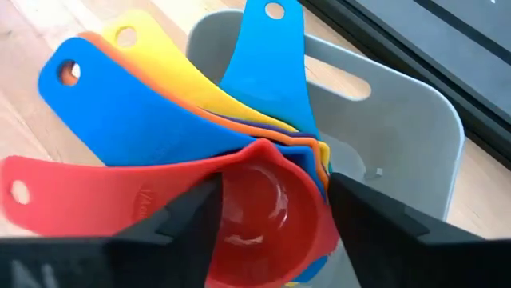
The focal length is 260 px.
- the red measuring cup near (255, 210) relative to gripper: left: 0.010 m, down: 0.011 m, back: 0.001 m
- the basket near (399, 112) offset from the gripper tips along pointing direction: 0.036 m
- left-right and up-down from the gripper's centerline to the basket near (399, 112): right: 0.066 m, up: 0.024 m
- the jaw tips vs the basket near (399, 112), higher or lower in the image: lower
